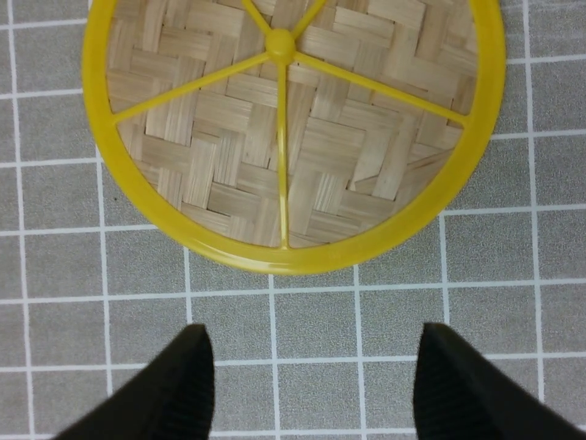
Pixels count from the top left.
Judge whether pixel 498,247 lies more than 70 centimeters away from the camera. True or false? false
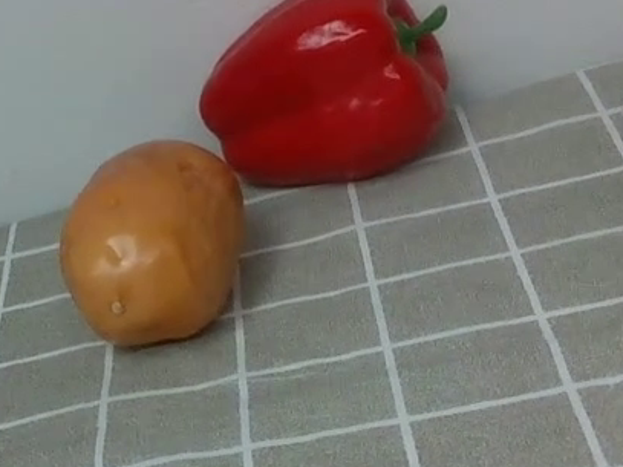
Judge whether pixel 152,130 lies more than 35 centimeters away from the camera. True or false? true
